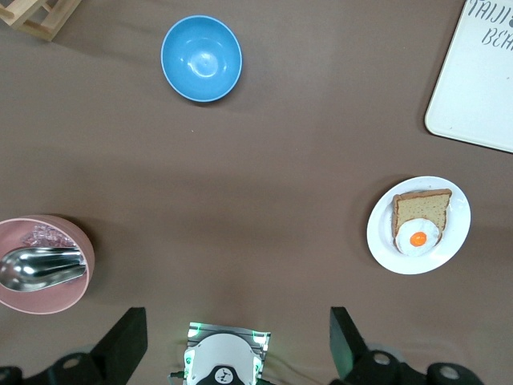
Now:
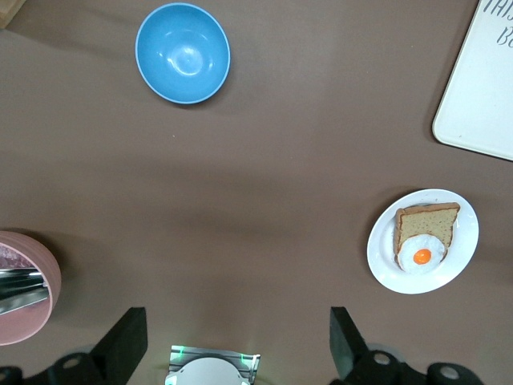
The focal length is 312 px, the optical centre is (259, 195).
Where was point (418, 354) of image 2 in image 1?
[418, 334]
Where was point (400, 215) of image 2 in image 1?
[396, 200]
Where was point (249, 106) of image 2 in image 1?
[259, 103]
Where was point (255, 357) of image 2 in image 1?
[266, 334]
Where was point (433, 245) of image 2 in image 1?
[428, 228]
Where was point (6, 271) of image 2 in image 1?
[48, 250]
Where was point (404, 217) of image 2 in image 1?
[400, 202]
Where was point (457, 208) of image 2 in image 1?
[449, 193]
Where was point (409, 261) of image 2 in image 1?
[407, 243]
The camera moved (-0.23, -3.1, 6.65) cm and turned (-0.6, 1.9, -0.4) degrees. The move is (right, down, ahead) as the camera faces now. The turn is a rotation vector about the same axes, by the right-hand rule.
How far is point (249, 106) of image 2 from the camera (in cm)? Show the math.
Same point in image 1: (259, 103)
Lens distortion: small
Corrected for the turn = (259, 103) rotated by (0.6, -1.9, 0.4) degrees = (249, 99)
Disparity in y = 99 - 106 = -7 px, too small to triangulate
Estimated depth ≈ 52.7 cm
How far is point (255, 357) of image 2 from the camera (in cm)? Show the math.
Same point in image 1: (266, 334)
Lens distortion: small
Corrected for the turn = (266, 334) rotated by (0.6, -1.9, 0.4) degrees = (255, 330)
Disparity in y = 330 - 357 = -27 px
Pixels from centre = 330 - 195 = 135 px
Depth = (focal length * move down - pixels from centre * move ahead) / disparity = (312 * (-3.1) - 135 * 6.65) / (-27) = (-967.2 - 897.75) / (-27) = -1864.95 / (-27) = 69.1 cm
